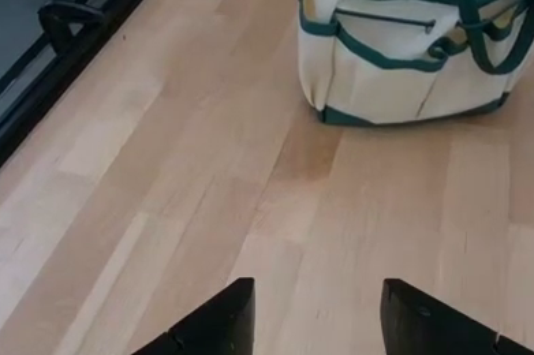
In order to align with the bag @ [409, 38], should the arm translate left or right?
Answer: right
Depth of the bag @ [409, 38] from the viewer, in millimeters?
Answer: 311
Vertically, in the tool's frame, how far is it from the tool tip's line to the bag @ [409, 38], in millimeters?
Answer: up: 70
